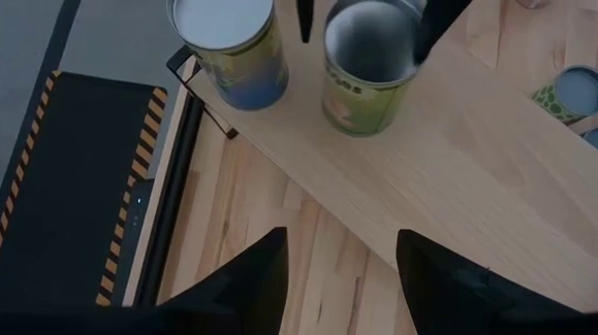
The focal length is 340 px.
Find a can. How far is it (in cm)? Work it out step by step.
Position in the image: (575, 97)
Edge pixels: (559, 75), (590, 116)
Span in the image = √((590 - 559)² + (116 - 75)²) = 51 px
Actual span ≈ 6.1 cm
Depth = focal length × actual span / span in the image = 340 × 6.1 / 51 = 40.7 cm
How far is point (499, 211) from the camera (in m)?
0.283
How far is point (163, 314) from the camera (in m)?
0.036
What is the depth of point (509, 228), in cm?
28.0
